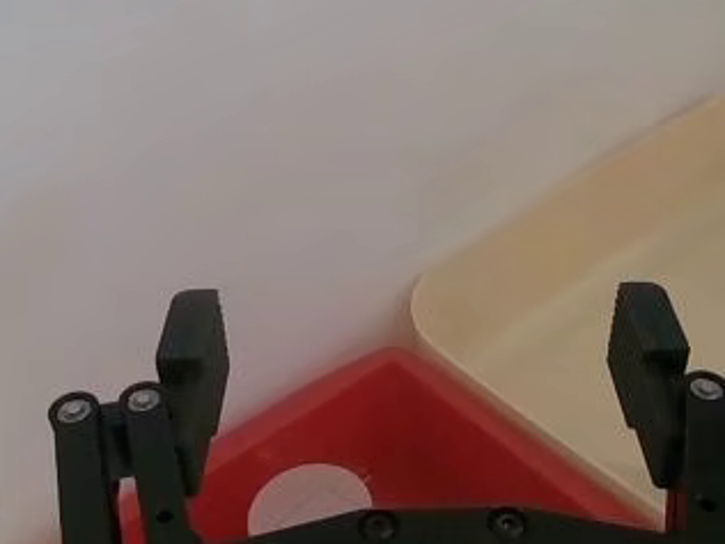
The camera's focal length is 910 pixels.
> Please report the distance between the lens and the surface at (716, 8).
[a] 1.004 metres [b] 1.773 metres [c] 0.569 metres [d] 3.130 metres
[c] 0.569 metres
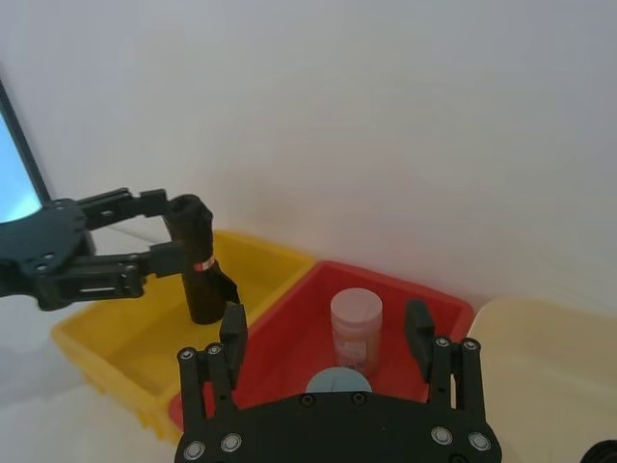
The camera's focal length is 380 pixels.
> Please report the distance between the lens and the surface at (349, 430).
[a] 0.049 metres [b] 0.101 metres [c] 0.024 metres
[b] 0.101 metres
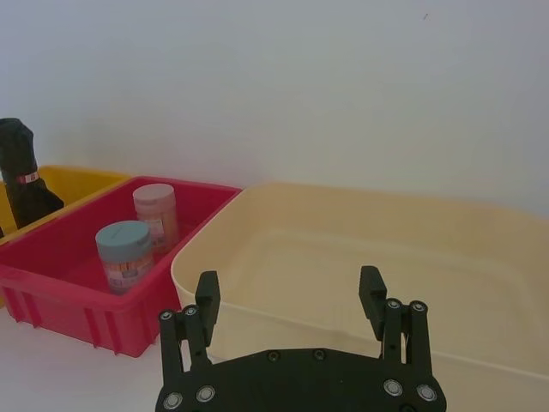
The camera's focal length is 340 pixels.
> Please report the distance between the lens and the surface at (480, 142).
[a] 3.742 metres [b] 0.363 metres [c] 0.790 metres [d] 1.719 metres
[b] 0.363 metres
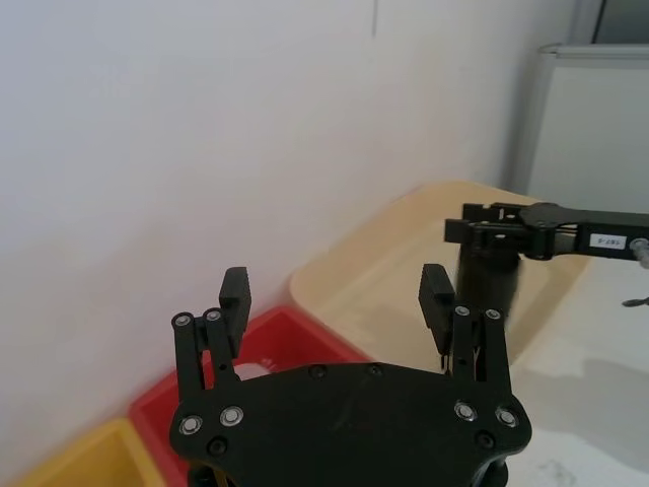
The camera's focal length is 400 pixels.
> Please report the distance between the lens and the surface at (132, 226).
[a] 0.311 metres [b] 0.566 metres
[a] 0.311 metres
